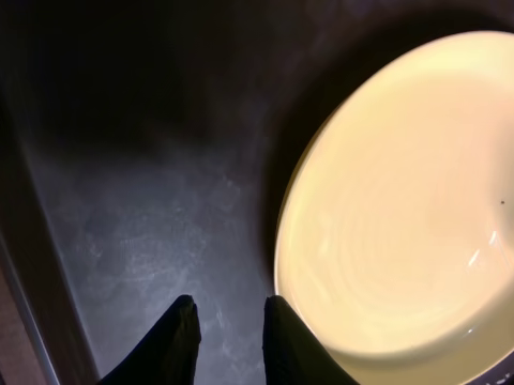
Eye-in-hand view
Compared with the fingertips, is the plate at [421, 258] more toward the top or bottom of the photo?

top

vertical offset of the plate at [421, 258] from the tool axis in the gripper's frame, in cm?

down 4.2

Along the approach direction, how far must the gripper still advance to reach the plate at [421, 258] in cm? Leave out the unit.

8.2

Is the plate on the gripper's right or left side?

right

